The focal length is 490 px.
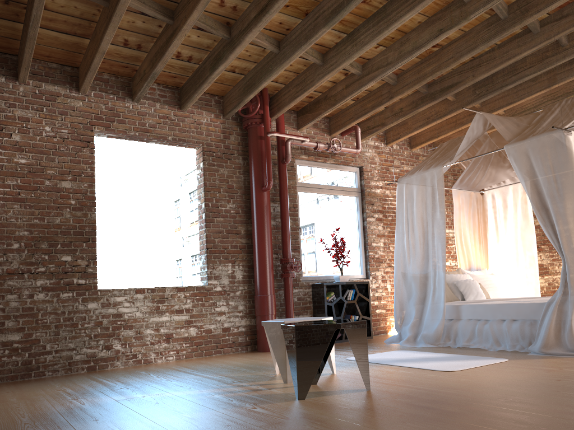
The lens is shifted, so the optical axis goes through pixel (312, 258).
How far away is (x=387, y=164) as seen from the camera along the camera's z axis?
8.20 m

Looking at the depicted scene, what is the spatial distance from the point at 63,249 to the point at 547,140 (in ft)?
16.6

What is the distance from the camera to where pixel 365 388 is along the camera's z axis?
3.50 metres

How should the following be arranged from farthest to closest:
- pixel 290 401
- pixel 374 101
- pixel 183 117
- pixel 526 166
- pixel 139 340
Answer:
pixel 374 101
pixel 183 117
pixel 139 340
pixel 526 166
pixel 290 401

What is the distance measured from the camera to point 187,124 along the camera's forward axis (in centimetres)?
623

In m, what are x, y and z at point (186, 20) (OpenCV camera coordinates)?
(-1.13, -2.12, 4.43)

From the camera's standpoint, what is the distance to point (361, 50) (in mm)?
5171

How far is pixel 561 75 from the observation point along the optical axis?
6391 mm

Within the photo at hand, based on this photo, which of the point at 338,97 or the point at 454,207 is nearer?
the point at 338,97

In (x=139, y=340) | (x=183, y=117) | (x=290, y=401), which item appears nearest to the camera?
(x=290, y=401)

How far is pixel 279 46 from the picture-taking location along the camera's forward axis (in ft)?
17.6

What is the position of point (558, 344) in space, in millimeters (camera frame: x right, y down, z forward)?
(2277, 797, 4561)

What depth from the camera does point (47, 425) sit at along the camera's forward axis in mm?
2945

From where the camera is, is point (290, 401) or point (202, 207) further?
point (202, 207)

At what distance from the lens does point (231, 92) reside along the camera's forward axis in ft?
20.8

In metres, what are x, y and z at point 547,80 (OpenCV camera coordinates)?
(3.11, -2.35, 6.55)

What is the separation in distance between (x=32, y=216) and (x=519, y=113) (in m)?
6.74

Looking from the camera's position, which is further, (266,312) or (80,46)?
(266,312)

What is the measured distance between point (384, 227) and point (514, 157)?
3137 mm

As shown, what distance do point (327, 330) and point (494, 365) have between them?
1763 millimetres

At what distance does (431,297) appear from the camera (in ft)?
19.2

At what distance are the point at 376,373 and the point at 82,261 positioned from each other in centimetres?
341

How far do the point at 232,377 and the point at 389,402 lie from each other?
1.81 metres
